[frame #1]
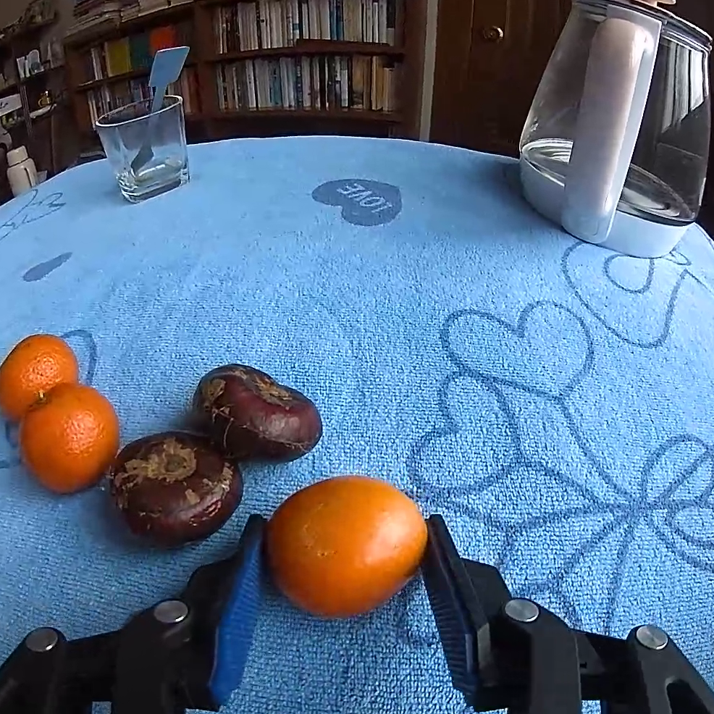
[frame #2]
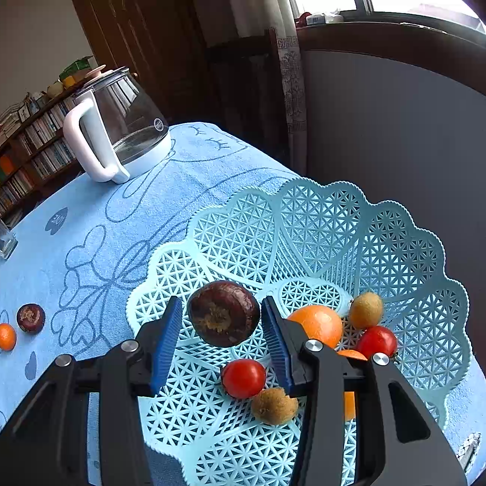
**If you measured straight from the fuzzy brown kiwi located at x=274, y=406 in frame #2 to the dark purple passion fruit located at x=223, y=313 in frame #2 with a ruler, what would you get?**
6.3 centimetres

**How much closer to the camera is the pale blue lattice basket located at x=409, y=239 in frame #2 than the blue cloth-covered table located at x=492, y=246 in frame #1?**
11.7 centimetres

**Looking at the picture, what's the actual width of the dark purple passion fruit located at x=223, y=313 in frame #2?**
3.6 centimetres

